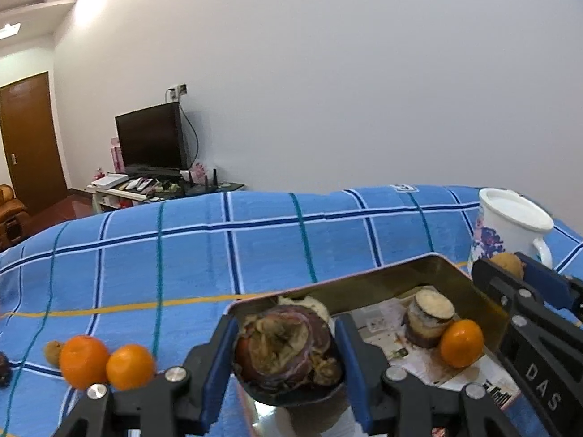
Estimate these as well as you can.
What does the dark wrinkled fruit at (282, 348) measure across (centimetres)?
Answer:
3.7 cm
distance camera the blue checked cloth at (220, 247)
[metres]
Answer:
0.279 m
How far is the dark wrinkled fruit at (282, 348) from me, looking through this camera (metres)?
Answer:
0.095 m
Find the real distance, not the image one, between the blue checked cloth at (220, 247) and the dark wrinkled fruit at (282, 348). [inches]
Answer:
7.9 in
